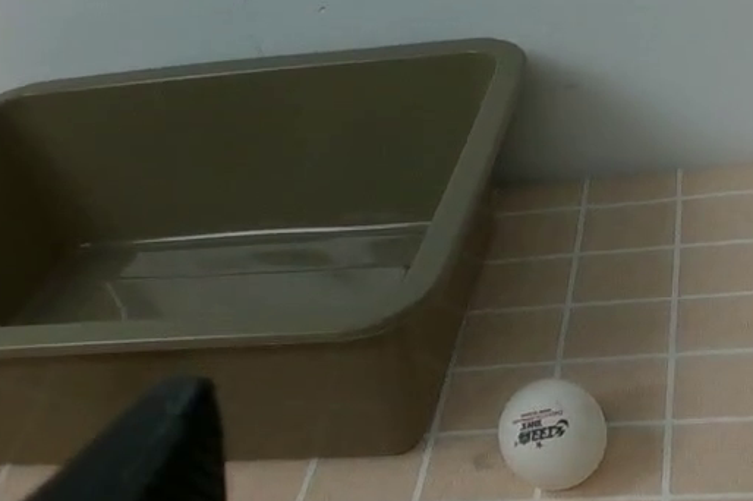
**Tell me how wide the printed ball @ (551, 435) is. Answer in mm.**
40 mm.

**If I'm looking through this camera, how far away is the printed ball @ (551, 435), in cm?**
48.1 cm.

